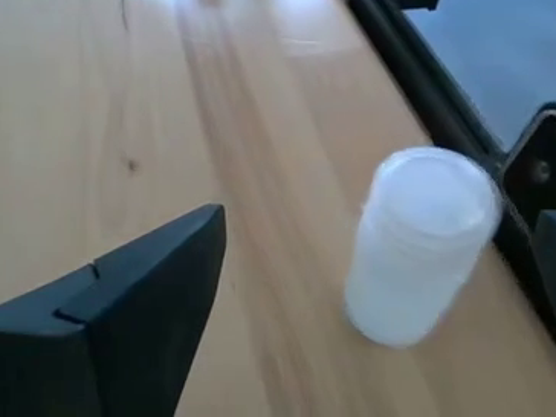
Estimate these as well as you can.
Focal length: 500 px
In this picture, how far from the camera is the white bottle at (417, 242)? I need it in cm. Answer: 11.9 centimeters.
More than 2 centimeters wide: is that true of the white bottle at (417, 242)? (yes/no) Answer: Yes.
